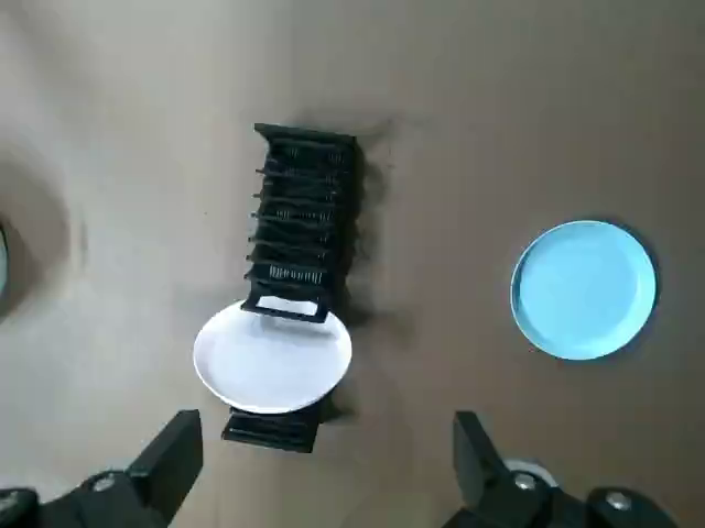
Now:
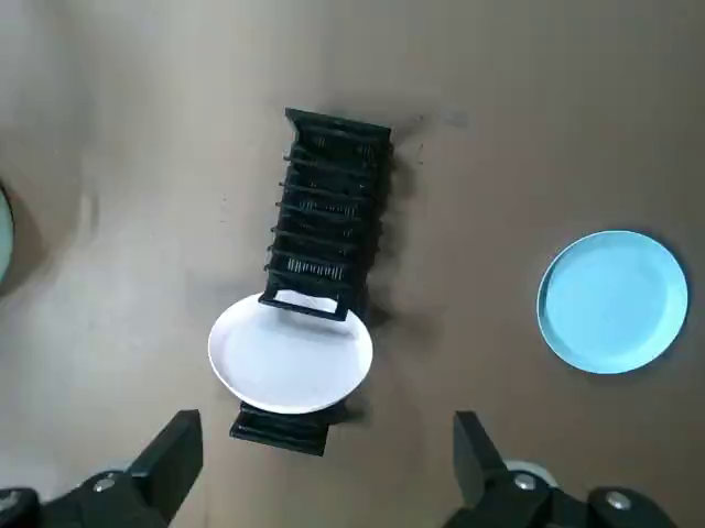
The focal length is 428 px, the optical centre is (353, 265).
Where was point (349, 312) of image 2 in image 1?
[329, 314]
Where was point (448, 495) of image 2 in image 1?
[438, 486]
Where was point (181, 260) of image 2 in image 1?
[167, 273]
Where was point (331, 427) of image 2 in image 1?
[320, 426]
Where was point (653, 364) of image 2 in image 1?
[626, 349]
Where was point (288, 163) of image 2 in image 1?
[262, 175]
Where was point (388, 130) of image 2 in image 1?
[353, 138]
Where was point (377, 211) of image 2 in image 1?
[351, 216]
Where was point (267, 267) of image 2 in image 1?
[247, 276]
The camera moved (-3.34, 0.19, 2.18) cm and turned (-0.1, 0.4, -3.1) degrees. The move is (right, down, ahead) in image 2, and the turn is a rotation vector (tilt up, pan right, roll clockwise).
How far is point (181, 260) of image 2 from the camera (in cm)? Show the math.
In image 1: (167, 273)
Lens distortion: small
Without the rotation = (167, 273) rotated by (0.1, -0.4, 3.1) degrees = (163, 262)
Parallax in x = 163 - 181 = -18 px
Pixels from centre = 163 - 353 = -190 px
Depth = (focal length * move right - pixels from centre * move ahead) / parallax = (428 * (-3.34) - (-190) * 2.18) / (-18) = (-1429.52 - (-414.2)) / (-18) = -1015.32 / (-18) = 56.4 cm
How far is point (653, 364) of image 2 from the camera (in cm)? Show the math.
In image 1: (626, 349)
Lens distortion: small
Without the rotation = (626, 349) rotated by (0.1, -0.4, 3.1) degrees = (617, 362)
Parallax in x = 617 - 653 = -36 px
Pixels from centre = 617 - 353 = 264 px
Depth = (focal length * move right - pixels from centre * move ahead) / parallax = (428 * (-3.34) - 264 * 2.18) / (-36) = (-1429.52 - 575.52) / (-36) = -2005.04 / (-36) = 55.7 cm
